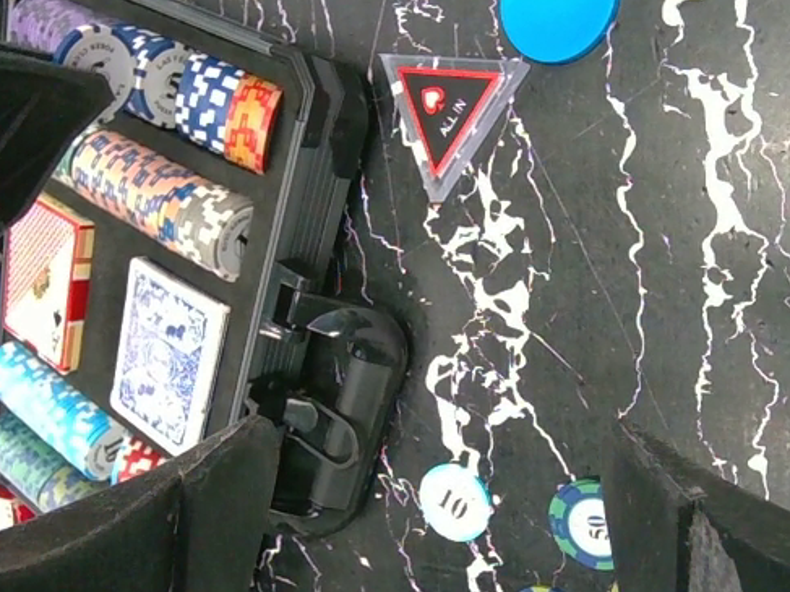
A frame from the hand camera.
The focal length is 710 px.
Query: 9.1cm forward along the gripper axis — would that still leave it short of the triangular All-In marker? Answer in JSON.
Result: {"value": true}
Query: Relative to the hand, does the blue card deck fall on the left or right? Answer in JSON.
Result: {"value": "left"}
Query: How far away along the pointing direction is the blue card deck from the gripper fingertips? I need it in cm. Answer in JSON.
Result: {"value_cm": 15}
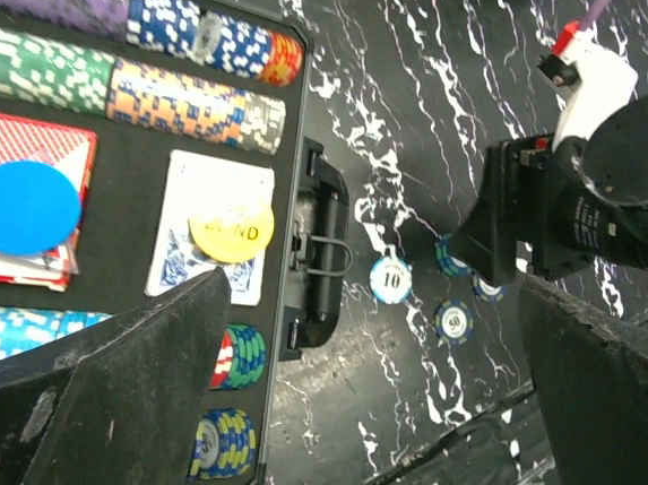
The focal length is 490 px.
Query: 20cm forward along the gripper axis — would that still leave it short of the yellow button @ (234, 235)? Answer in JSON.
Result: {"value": false}
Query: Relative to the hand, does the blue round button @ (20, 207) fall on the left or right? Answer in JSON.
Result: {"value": "left"}
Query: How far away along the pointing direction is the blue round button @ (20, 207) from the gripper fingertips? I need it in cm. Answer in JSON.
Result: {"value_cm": 8}
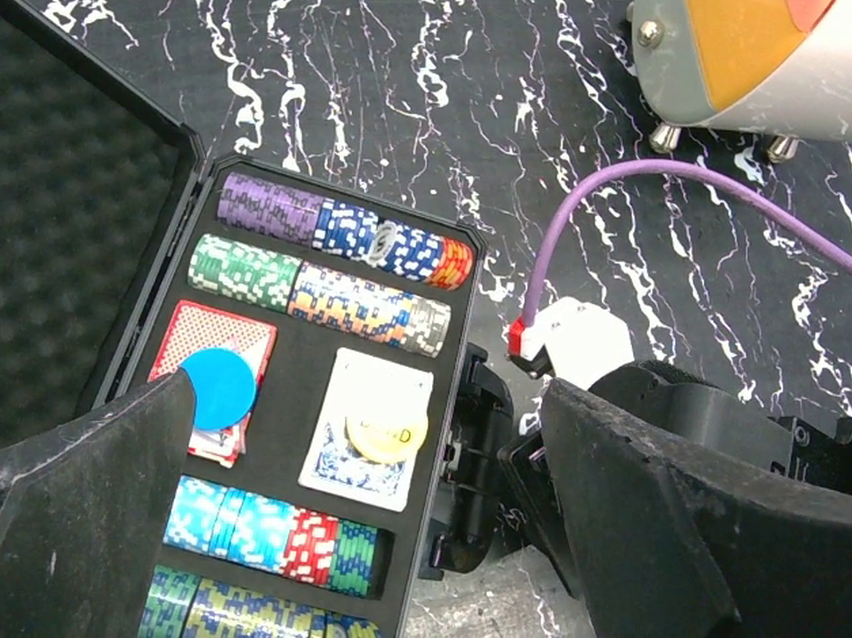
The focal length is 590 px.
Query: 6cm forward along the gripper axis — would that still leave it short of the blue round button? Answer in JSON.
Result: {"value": true}
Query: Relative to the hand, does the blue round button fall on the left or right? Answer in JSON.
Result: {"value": "left"}
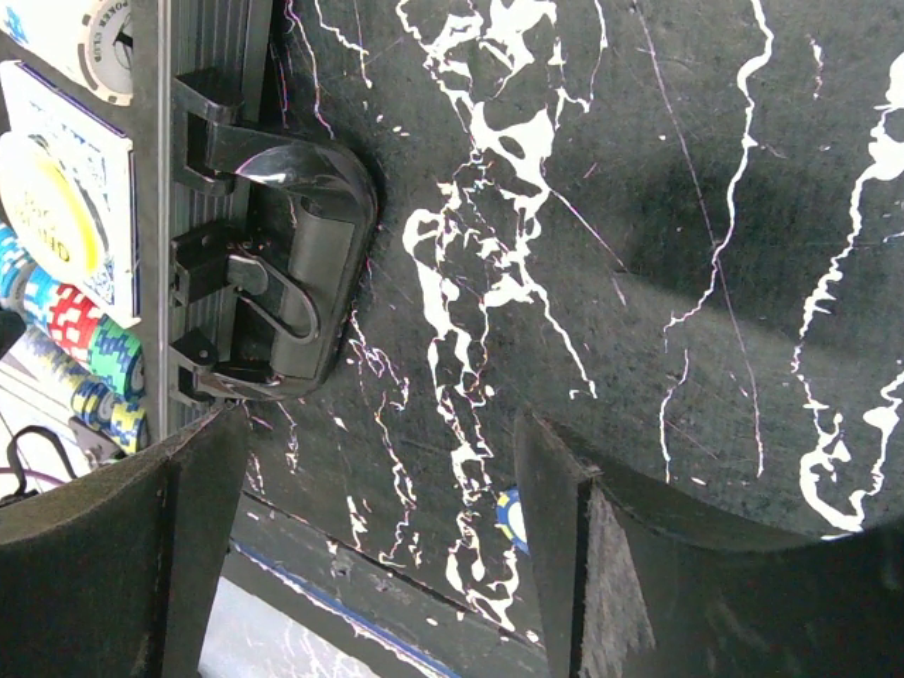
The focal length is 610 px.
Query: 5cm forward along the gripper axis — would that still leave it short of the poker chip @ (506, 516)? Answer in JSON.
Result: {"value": false}
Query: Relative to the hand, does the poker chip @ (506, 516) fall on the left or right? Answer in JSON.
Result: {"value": "right"}
